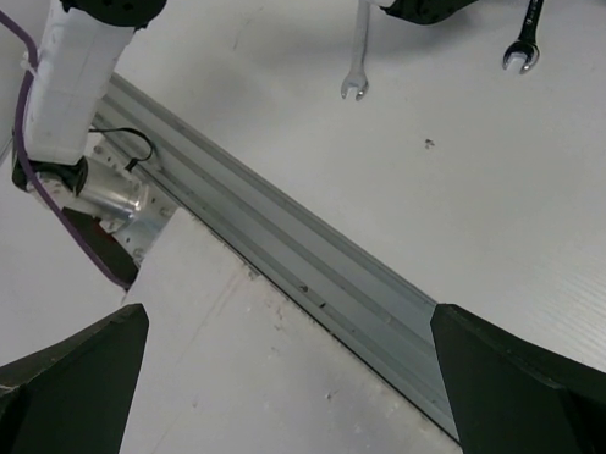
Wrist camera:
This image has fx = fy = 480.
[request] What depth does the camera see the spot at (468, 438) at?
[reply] 12.1 cm
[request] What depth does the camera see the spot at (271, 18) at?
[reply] 58.9 cm
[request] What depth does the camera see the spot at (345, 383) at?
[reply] 42.4 cm
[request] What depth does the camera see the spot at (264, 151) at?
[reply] 54.2 cm
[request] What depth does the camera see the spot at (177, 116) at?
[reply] 62.7 cm
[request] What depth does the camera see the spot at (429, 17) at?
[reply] 42.6 cm
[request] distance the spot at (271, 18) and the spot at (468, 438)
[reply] 56.6 cm
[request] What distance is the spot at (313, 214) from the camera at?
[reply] 49.1 cm
